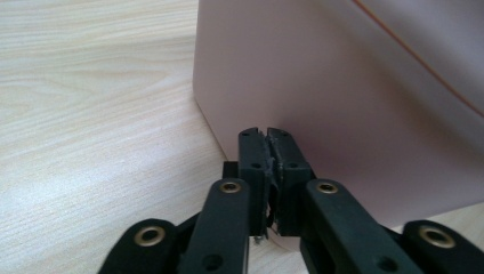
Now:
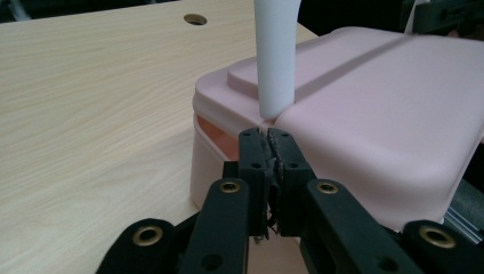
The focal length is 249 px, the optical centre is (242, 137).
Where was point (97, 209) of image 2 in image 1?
[70, 101]
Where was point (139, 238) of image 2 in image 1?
on the gripper
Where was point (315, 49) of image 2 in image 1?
out of view
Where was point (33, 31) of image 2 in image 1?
out of view
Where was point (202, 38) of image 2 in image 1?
out of view
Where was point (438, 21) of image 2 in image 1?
out of view
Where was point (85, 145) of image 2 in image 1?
[77, 25]
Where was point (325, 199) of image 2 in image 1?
on the gripper
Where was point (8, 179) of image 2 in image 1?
out of view
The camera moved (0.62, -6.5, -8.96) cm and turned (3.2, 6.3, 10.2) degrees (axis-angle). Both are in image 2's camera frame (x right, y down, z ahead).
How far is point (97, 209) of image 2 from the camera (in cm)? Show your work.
Same point in image 1: (70, 101)
Lens distortion: small
With the camera's turn undone = (70, 101) rotated by (-3.2, -6.3, -10.2) degrees = (24, 149)
Shift in x = 24 - 97 = -73 px
Pixels from centre = 24 - 242 = -218 px
Depth = (focal length × move right - pixels from centre × move ahead) / shift = (249 × 0.62 - (-218) × (-8.96)) / (-73) = (154.38 - 1953.28) / (-73) = -1798.9 / (-73) = 24.6 cm
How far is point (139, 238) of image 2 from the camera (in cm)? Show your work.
Same point in image 1: it moves with the camera, so can't triangulate
Estimated depth ≈ 5.8 cm
